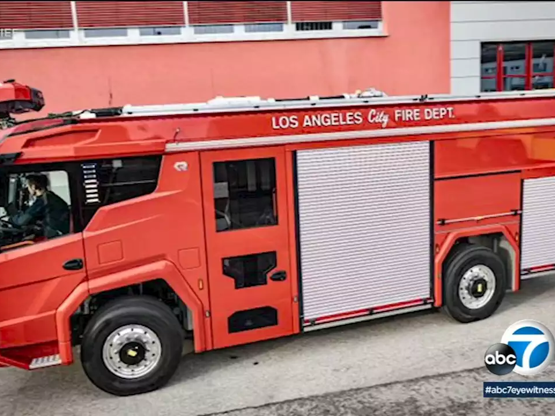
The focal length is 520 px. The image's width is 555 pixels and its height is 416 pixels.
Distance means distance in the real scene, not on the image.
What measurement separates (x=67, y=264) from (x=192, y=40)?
8.23 m

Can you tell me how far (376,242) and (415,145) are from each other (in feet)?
3.90

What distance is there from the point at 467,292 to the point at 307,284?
2.11 m

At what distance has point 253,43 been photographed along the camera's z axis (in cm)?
1212

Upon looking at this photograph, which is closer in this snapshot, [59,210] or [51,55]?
[59,210]

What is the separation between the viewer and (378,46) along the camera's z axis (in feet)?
42.6

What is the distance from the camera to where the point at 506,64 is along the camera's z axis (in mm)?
15059

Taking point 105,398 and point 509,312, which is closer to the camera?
point 105,398

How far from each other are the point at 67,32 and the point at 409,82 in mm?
8232

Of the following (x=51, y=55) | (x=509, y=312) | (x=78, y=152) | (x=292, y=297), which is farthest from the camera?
(x=51, y=55)

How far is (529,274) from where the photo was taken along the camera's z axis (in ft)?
21.9

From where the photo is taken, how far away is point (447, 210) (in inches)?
241

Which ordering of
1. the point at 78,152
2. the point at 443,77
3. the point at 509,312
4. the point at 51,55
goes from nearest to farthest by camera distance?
the point at 78,152 → the point at 509,312 → the point at 51,55 → the point at 443,77

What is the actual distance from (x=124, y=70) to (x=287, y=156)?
732cm

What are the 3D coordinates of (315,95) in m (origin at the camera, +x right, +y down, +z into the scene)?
(0.90, -2.71, 12.43)

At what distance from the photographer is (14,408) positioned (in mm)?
4830

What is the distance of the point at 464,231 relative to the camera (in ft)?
20.5

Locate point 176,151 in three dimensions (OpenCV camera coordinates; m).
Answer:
(-0.98, -0.55, 4.98)

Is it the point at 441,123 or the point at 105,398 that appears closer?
the point at 105,398

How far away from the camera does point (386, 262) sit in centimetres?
589

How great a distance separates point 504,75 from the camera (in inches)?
595

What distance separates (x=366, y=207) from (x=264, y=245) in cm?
125

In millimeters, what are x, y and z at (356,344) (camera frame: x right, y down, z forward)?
(895, 1555, 5914)
